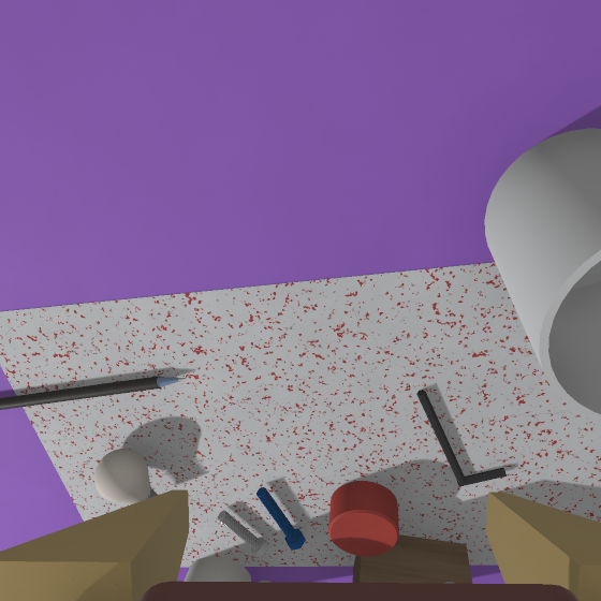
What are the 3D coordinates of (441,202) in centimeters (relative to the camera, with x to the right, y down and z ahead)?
(6.9, -4.8, 27.0)

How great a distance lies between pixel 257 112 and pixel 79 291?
14.9 centimetres

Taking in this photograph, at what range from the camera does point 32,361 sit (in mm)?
350

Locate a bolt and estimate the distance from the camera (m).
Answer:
[281, 521], 0.388 m

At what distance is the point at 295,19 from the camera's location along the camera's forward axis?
23.7 cm

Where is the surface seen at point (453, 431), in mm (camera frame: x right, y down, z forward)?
(95, 81, 342)

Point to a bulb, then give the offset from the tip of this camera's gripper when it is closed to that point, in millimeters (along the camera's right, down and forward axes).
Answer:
[123,477], offset (-124, 52, 194)

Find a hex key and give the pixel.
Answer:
(449, 450)

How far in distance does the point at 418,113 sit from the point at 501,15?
5.0 cm

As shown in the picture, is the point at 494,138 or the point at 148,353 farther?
the point at 148,353

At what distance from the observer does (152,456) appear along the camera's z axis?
0.383 meters

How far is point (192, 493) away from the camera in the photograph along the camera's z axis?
1.304ft

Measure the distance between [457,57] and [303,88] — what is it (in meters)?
0.068

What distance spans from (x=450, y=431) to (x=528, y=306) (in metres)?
0.166

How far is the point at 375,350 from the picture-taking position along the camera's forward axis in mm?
318

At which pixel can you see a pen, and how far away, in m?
[87,392], 0.349 m

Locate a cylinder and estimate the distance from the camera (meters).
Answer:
(364, 518), 0.353 meters

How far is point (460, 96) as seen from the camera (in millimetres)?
245

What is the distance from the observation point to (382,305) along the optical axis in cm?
30.2

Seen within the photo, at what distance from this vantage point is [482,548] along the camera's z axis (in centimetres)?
39.4

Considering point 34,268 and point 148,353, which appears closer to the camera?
point 34,268

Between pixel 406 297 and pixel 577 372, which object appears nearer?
pixel 577 372
